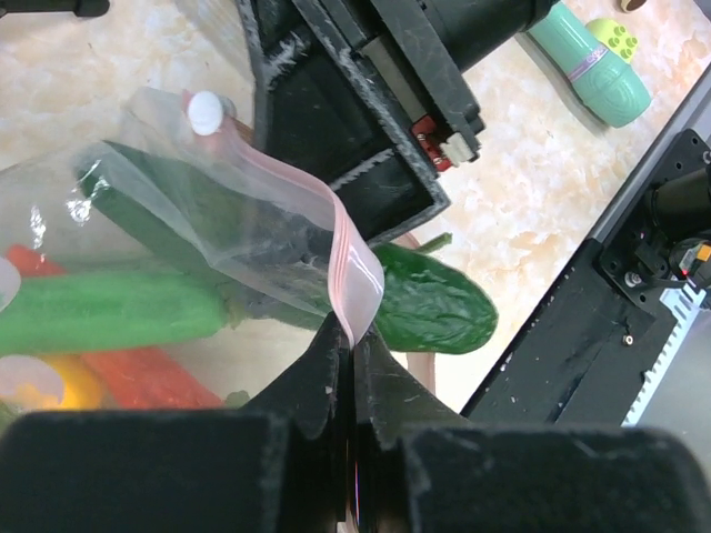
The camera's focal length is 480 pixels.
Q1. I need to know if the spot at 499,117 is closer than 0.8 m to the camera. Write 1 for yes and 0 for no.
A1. 1

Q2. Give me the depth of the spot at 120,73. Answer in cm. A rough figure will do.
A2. I'd say 32 cm.

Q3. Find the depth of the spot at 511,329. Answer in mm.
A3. Estimated at 383 mm.

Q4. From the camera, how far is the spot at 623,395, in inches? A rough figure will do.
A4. Maybe 16 in.

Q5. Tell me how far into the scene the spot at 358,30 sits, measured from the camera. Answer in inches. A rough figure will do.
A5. Its depth is about 5 in.

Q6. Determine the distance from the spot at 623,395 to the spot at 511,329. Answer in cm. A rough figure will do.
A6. 12 cm

